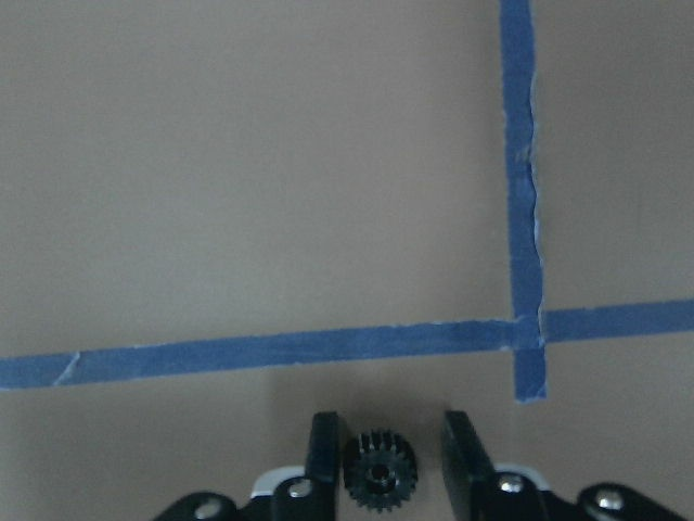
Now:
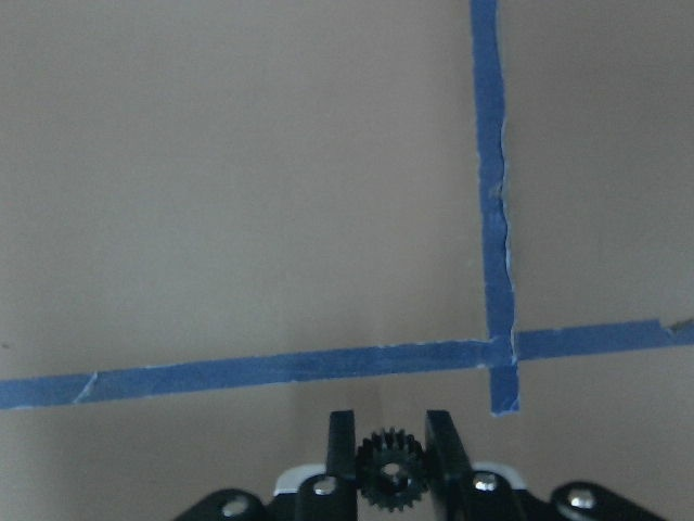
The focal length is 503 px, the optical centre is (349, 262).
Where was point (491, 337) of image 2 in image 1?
[517, 316]
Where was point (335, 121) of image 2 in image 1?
[345, 73]
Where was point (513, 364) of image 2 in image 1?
[540, 346]
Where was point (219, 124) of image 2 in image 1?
[216, 76]
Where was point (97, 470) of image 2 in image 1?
[79, 460]
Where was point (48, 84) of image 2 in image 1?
[26, 30]
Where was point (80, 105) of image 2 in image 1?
[62, 54]
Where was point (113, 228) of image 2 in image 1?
[97, 192]
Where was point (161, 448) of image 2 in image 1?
[150, 436]
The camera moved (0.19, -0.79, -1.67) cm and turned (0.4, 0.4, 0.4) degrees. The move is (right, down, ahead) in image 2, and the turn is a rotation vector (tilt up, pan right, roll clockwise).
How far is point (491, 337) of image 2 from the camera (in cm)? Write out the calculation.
Match in image 1: (517, 316)
Lens distortion: small
Corrected for the turn = (517, 316) rotated by (-0.4, -0.4, -0.4) degrees = (514, 318)
Parallax in x = 514 - 491 = 23 px
Pixels from centre = 514 - 349 = 165 px
Depth = (focal length × move right - pixels from centre × move ahead) / parallax = (503 × 0.19 - 165 × (-1.67)) / 23 = (95.57 - (-275.55)) / 23 = 371.12 / 23 = 16.1 cm
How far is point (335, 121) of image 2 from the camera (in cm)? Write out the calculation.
Match in image 1: (345, 73)
Lens distortion: small
Corrected for the turn = (345, 73) rotated by (-0.4, -0.4, -0.4) degrees = (340, 77)
Parallax in y = 77 - 121 = -44 px
Pixels from centre = 77 - 262 = -185 px
Depth = (focal length × move down - pixels from centre × move ahead) / parallax = (503 × (-0.79) - (-185) × (-1.67)) / (-44) = (-397.37 - 308.95) / (-44) = -706.32 / (-44) = 16.1 cm
